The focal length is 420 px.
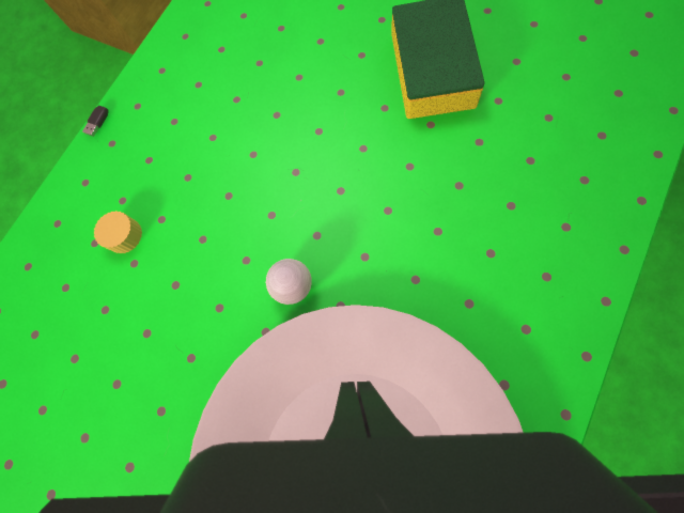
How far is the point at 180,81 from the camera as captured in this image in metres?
0.46

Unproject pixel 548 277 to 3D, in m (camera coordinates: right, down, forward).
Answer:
(0.179, 0.018, 0.363)

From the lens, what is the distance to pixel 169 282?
39.9 centimetres

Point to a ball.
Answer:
[289, 281]

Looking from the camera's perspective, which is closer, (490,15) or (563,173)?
(563,173)

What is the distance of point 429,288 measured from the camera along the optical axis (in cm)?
37.2

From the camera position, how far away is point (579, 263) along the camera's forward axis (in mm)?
364

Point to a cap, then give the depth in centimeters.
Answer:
[118, 232], 39.7 centimeters

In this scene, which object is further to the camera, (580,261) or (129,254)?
(129,254)

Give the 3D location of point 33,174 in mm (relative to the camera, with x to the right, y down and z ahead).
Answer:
(-1080, -286, 1467)

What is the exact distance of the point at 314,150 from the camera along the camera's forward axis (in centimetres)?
42.2

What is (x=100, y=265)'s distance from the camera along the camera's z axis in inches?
16.20

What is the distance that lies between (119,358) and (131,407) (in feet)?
0.15

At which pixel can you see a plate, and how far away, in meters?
(353,347), 0.353 meters

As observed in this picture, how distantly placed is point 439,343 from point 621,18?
386 mm

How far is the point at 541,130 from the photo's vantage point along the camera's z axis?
1.320ft

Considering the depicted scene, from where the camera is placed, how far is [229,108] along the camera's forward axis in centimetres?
44.7

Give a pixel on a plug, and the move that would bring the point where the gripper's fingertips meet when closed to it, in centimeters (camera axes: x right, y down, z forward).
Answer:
(95, 120), offset (-27.0, -19.2, 30.7)

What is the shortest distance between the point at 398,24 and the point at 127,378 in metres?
0.42

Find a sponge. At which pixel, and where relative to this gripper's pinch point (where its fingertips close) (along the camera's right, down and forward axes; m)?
[436,58], offset (0.084, -0.232, 0.250)

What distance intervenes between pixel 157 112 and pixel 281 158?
0.15m

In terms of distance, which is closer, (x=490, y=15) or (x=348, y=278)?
(x=348, y=278)
